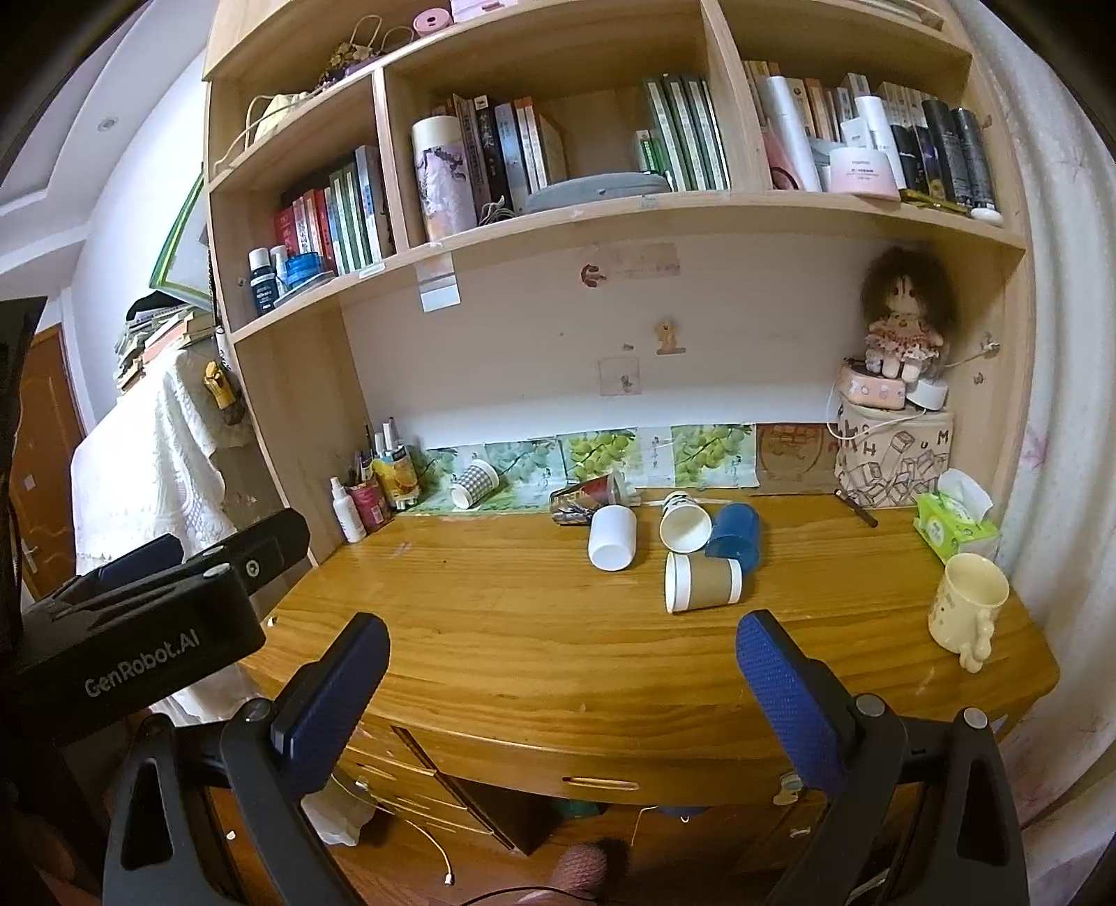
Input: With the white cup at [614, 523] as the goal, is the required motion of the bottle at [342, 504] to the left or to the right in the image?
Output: right
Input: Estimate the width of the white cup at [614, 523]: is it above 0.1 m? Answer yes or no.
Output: No.
